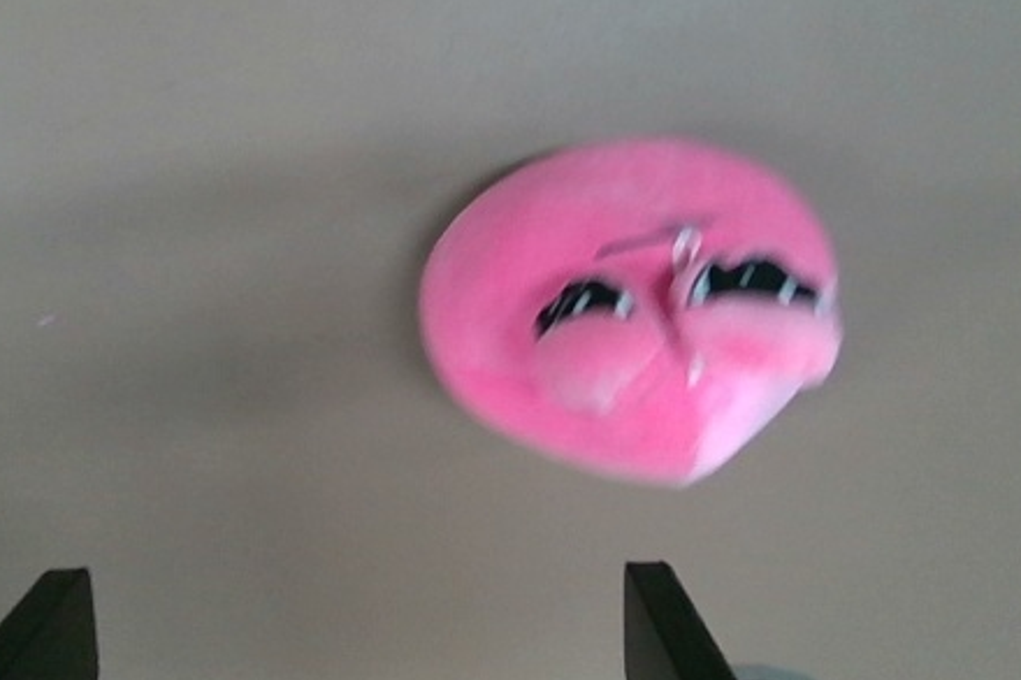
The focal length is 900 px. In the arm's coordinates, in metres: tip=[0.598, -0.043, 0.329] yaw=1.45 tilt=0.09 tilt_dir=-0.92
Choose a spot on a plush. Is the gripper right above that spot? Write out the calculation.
Plush: pixel (630, 302)
Going straight down, the gripper lands at: (430, 275)
Error right in the picture: about 0.077 m
Error up in the picture: about 0.010 m (measured in the arm's xy plane; from this camera angle, the point appears below the landing spot)
Picture right, in the arm's axes = (cos(yaw), sin(yaw)) = (cos(1.45), sin(1.45)) = (0.121, 0.993)
Picture up, in the arm's axes = (-sin(yaw), cos(yaw)) = (-0.993, 0.121)
Move = error right * picture right + error up * picture up = 0.077 * (0.121, 0.993) + 0.010 * (-0.993, 0.121) = (-0.001, 0.078) m
Goal = tip + move = (0.598, -0.043) + (-0.001, 0.078) = (0.597, 0.035) m
Distance to move = sqrt((-0.001)^2 + 0.078^2) = 0.078 m
Lined up (within 0.02 m)? 0.078 >= 0.02, so no
